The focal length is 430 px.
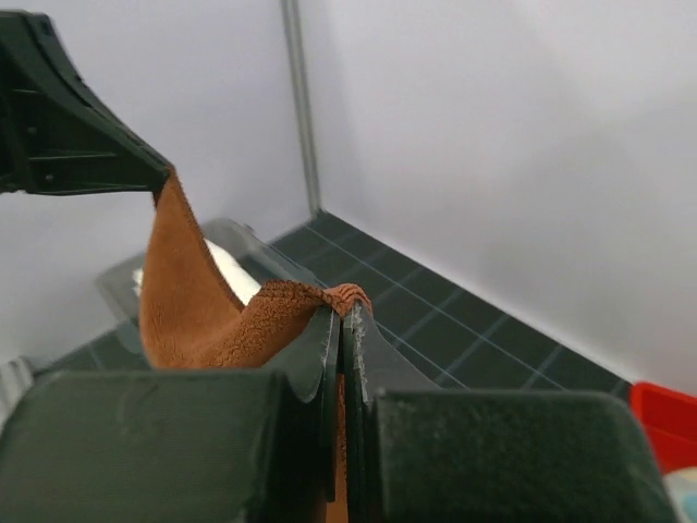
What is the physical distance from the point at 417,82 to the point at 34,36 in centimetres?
60.3

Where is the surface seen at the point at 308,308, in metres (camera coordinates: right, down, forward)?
(-0.014, 0.016, 0.142)

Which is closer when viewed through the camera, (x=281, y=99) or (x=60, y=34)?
(x=60, y=34)

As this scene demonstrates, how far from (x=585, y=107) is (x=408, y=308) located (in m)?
0.46

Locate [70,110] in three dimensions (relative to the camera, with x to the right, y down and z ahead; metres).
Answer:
(-0.166, -0.089, 0.250)

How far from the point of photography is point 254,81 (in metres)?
0.89

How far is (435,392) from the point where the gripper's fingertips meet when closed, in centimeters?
11.4

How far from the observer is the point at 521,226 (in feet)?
2.38

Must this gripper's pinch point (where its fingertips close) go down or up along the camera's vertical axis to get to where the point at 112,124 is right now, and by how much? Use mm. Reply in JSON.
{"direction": "up", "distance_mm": 105}

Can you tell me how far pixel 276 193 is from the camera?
3.508ft

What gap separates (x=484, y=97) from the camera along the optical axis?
2.171ft

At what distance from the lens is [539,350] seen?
74.7cm

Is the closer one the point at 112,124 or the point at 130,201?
the point at 112,124

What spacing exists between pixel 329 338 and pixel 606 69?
1.940 ft

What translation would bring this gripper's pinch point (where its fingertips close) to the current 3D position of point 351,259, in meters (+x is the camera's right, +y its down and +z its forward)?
(0.005, -0.021, 0.823)

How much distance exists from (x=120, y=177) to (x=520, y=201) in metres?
0.61

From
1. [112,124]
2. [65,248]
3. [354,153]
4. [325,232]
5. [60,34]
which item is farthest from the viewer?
[325,232]

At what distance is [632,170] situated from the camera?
0.56 meters

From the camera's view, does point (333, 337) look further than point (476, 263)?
No

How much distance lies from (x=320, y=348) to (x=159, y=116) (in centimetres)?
83.2

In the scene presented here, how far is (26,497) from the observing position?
1.14 inches

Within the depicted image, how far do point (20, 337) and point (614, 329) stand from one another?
106.0 cm

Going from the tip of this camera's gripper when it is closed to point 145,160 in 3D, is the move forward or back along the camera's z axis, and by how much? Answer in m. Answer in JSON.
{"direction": "forward", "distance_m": 0.125}

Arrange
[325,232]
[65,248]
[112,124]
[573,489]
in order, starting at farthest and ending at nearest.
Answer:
[325,232], [65,248], [112,124], [573,489]

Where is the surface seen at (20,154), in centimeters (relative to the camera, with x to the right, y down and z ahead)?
(-19.6, -6.3, 25.0)

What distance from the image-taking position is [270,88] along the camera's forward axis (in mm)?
927

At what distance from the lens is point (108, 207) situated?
0.81 metres
